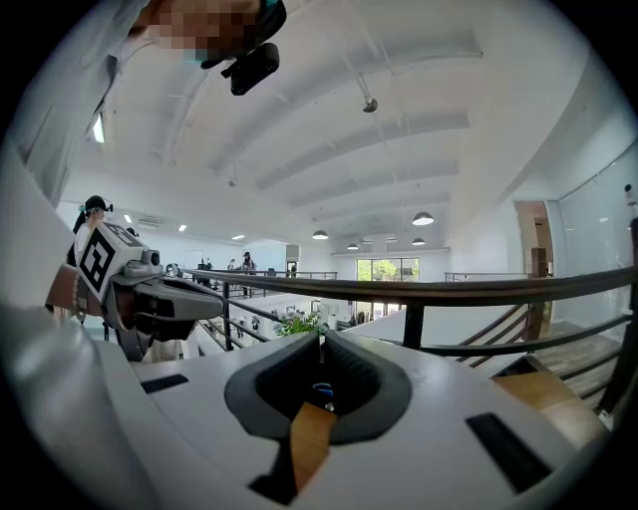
Q1. Compute the depth of pixel 303,133 in camera coordinates.
Options: 482 centimetres | 305 centimetres
A1. 305 centimetres

Q2. Which one is less deep in the scene, pixel 257,378 or pixel 210,155?
Options: pixel 210,155 | pixel 257,378
A2. pixel 257,378

Q3. Let me know the depth of pixel 329,141.
Options: 611 centimetres | 326 centimetres
A3. 326 centimetres

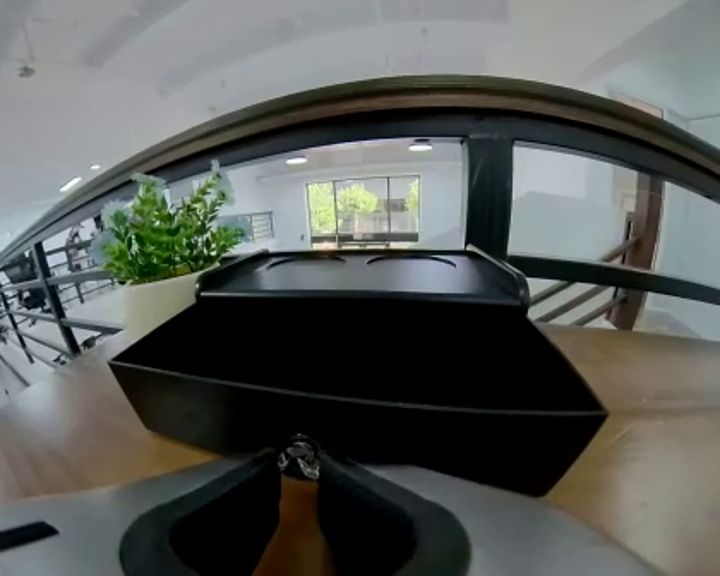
Q4. Compute the depth of pixel 472,186 in camera coordinates.
Options: 34 centimetres | 60 centimetres
A4. 34 centimetres

Q5. Which one is less deep in the scene, pixel 395,117 or pixel 151,282?
Options: pixel 395,117 | pixel 151,282
A5. pixel 151,282

Q6. Let me know the depth of pixel 266,98.
Options: 33 centimetres | 112 centimetres | 50 centimetres | 75 centimetres
A6. 33 centimetres

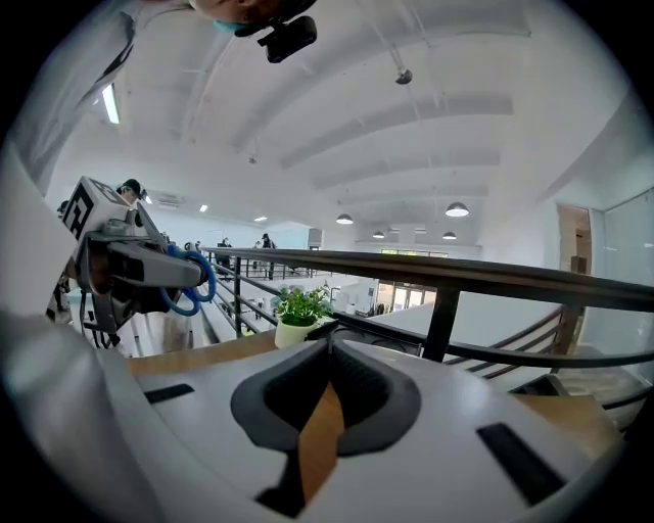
Q7. Compute the depth of pixel 269,162 in camera coordinates.
Options: 951 centimetres | 434 centimetres
A7. 434 centimetres

Q8. Which one is less deep in the scene, pixel 336,184 or pixel 332,129?
Options: pixel 336,184 | pixel 332,129
A8. pixel 332,129

Q9. Let me know the depth of pixel 295,239.
Options: 311 centimetres | 1115 centimetres | 2113 centimetres | 589 centimetres
A9. 589 centimetres

